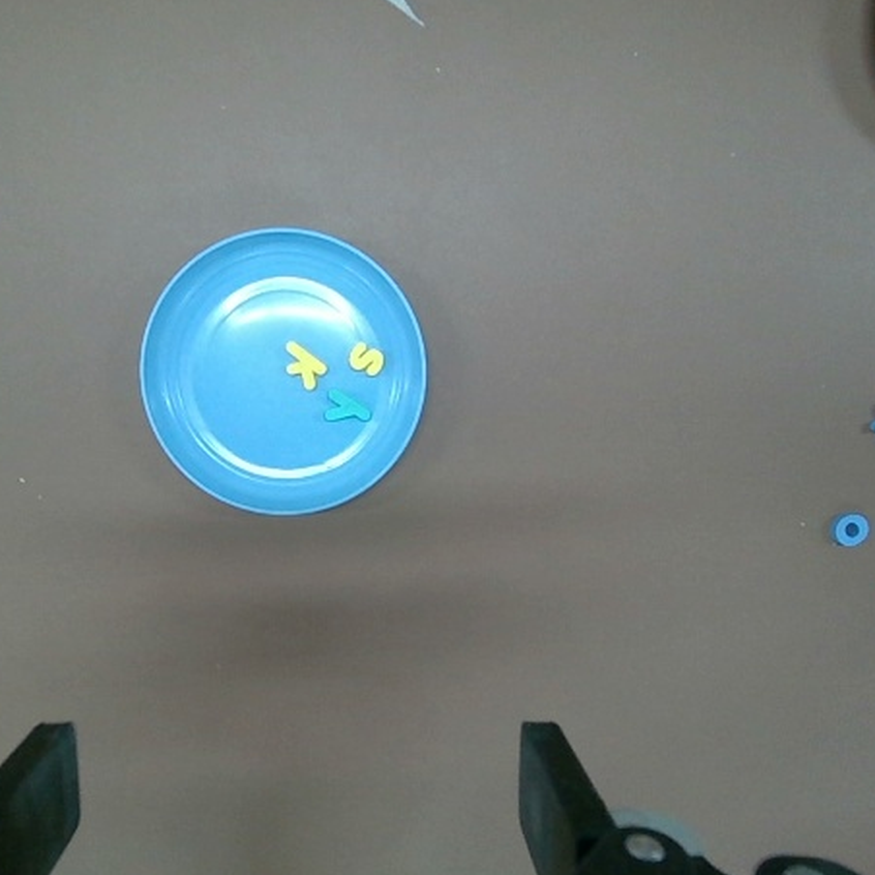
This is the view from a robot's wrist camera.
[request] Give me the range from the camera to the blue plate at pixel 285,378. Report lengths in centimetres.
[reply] approximately 53.5 cm
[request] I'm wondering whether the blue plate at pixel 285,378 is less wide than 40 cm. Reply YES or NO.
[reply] YES
